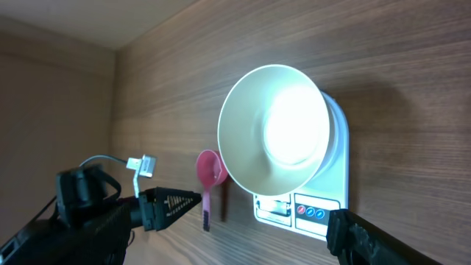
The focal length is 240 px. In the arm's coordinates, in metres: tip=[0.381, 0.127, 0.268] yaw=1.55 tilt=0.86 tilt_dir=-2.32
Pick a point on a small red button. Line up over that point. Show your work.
Small red button: at (302, 209)
Where the gripper would land: (377, 176)
Error right in the picture ≈ -0.097 m
Error up in the picture ≈ -0.052 m
Picture right, in the arm's axes = (cos(yaw), sin(yaw)) = (cos(1.55), sin(1.55)) = (0.021, 1.000)
Picture up, in the arm's axes = (-sin(yaw), cos(yaw)) = (-1.000, 0.021)
Move = error right × picture right + error up × picture up = -0.097 × (0.021, 1.000) + (-0.052) × (-1.000, 0.021) = (0.050, -0.098) m
Target = tip + move = (0.381, 0.127) + (0.050, -0.098) = (0.431, 0.029) m
Distance to move = √(0.050² + (-0.098)²) = 0.110 m
Lined up to begin with (within 0.02 m)? 0.110 ≥ 0.02, so no
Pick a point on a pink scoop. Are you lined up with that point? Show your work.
Pink scoop: at (211, 171)
Where the gripper would land: (377, 176)
Error right in the picture ≈ -0.297 m
Error up in the picture ≈ -0.007 m (measured parallel to the ground, though from here the point appears above the landing spot)
Picture right, in the arm's axes = (cos(yaw), sin(yaw)) = (cos(1.55), sin(1.55)) = (0.021, 1.000)
Picture up, in the arm's axes = (-sin(yaw), cos(yaw)) = (-1.000, 0.021)
Move = error right × picture right + error up × picture up = -0.297 × (0.021, 1.000) + (-0.007) × (-1.000, 0.021) = (0.001, -0.297) m
Target = tip + move = (0.381, 0.127) + (0.001, -0.297) = (0.382, -0.170) m
Distance to move = √(0.001² + (-0.297)²) = 0.297 m
Lined up (within 0.02 m)? 0.297 ≥ 0.02, so no
